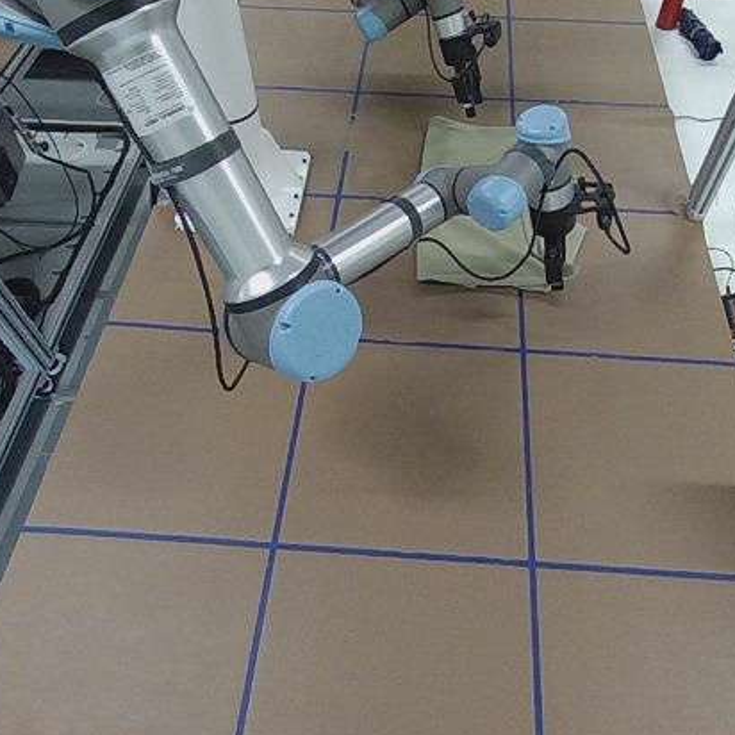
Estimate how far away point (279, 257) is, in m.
0.70
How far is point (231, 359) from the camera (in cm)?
121.9
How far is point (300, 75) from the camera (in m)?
1.74
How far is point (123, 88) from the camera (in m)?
0.61
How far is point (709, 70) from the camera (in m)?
1.96
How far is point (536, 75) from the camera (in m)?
1.76
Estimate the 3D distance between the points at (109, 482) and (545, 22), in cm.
169.8
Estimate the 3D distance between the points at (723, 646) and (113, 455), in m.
0.99
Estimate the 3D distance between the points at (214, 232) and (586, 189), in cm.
61.6
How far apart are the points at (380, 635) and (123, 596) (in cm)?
38.5
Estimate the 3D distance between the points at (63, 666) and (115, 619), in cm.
8.5
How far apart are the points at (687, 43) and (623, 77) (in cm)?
45.4
